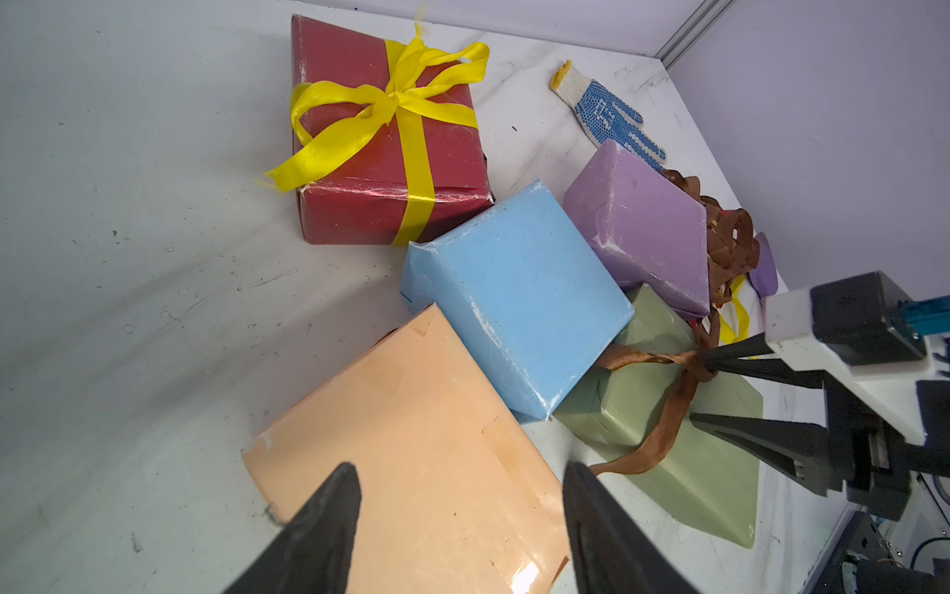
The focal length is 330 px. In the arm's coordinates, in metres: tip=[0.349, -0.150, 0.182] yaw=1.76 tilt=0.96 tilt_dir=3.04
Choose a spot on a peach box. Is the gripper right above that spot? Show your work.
Peach box: pixel (410, 436)
Going straight down, the gripper lands at: (397, 470)
Error right in the picture ≈ 0.006 m
Error up in the picture ≈ 0.016 m
Picture right, in the arm's axes = (cos(yaw), sin(yaw)) = (cos(1.76), sin(1.76)) = (-0.188, 0.982)
Picture up, in the arm's axes = (-sin(yaw), cos(yaw)) = (-0.982, -0.188)
Move = error right * picture right + error up * picture up = 0.006 * (-0.188, 0.982) + 0.016 * (-0.982, -0.188) = (-0.017, 0.003) m
New position = tip + move = (0.349, -0.150) + (-0.017, 0.003) = (0.332, -0.147) m
Length of the move = sqrt((-0.017)^2 + 0.003^2) = 0.017 m
Lined up (within 0.02 m)? 0.017 < 0.02, so yes
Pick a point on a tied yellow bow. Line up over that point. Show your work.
Tied yellow bow: pixel (390, 103)
Going straight down, the gripper lands at: (397, 470)
Error right in the picture ≈ -0.030 m
Error up in the picture ≈ 0.210 m
Picture right, in the arm's axes = (cos(yaw), sin(yaw)) = (cos(1.76), sin(1.76)) = (-0.188, 0.982)
Picture up, in the arm's axes = (-sin(yaw), cos(yaw)) = (-0.982, -0.188)
Move = error right * picture right + error up * picture up = -0.030 * (-0.188, 0.982) + 0.210 * (-0.982, -0.188) = (-0.201, -0.069) m
New position = tip + move = (0.349, -0.150) + (-0.201, -0.069) = (0.148, -0.219) m
Length of the move = sqrt((-0.201)^2 + (-0.069)^2) = 0.213 m
Lined up before the move (within 0.02 m)? 0.213 >= 0.02, so no
